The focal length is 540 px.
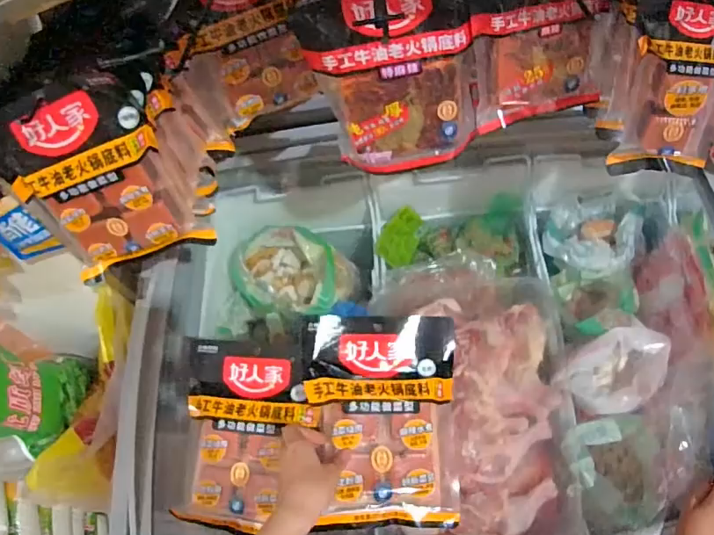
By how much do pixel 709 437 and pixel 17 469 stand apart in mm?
1314

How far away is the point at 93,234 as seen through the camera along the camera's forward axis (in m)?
0.590

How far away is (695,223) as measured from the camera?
2.718 ft

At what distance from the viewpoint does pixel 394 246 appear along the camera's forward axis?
985 millimetres

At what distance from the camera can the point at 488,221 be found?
3.191ft

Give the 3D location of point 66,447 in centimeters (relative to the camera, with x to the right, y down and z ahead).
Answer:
(-41.7, 26.1, 66.8)

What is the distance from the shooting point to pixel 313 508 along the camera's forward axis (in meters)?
0.475

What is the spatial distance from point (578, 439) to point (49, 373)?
93.6cm

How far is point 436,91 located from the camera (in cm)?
54.5

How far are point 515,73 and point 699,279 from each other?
53.2 centimetres

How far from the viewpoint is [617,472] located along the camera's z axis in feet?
2.537

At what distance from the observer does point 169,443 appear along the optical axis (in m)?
0.715

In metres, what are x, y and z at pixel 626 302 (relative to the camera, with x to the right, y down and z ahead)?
(0.458, 0.060, 0.840)

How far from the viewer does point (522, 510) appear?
69.9 cm

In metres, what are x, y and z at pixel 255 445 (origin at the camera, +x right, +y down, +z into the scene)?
(-0.123, 0.217, 0.626)
